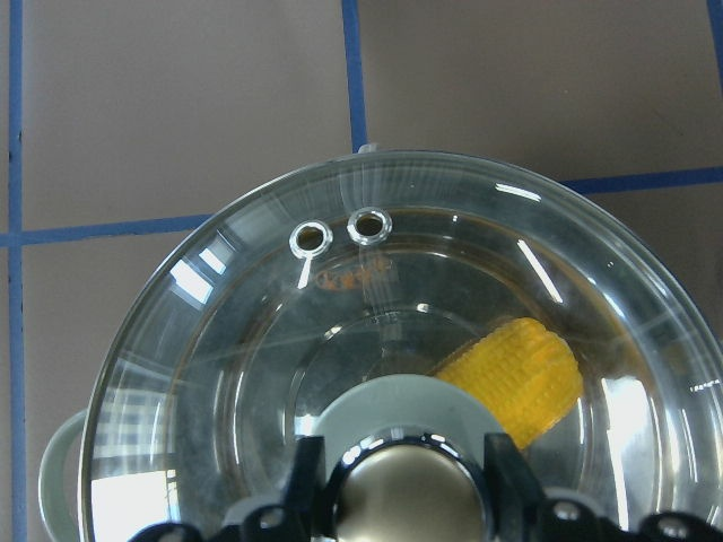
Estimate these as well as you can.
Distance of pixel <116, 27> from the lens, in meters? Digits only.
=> 0.369
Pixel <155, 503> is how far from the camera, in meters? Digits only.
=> 0.222
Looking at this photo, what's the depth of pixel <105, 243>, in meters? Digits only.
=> 0.355
